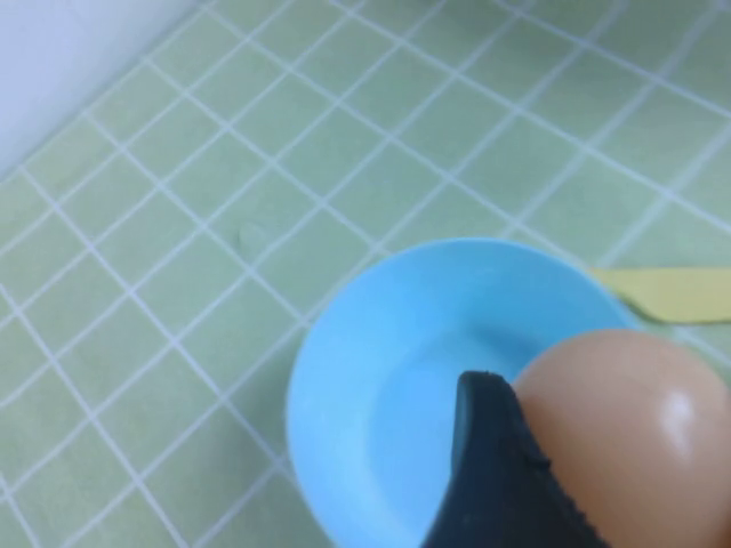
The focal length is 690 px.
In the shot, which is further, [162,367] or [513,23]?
[513,23]

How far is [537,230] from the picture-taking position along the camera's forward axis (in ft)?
1.05

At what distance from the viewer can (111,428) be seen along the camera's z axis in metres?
0.33

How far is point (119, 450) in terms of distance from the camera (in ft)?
1.05

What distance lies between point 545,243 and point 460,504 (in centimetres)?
25.0

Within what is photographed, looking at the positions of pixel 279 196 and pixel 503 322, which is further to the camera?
pixel 279 196

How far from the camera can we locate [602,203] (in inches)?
12.57

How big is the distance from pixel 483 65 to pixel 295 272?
156mm

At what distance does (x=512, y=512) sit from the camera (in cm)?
7.7

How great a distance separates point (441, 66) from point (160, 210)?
6.96 inches

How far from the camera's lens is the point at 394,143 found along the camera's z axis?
0.37 m

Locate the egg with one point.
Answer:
(633, 434)

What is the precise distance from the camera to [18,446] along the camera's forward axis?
337mm

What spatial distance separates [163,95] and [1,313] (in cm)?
16.3

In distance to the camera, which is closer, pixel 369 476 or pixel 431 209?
pixel 369 476

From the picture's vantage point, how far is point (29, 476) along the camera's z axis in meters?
0.33

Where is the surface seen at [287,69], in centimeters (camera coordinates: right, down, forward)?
(-4.9, -12.9, 42.3)

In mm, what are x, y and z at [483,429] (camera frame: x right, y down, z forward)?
(16, 21, 96)
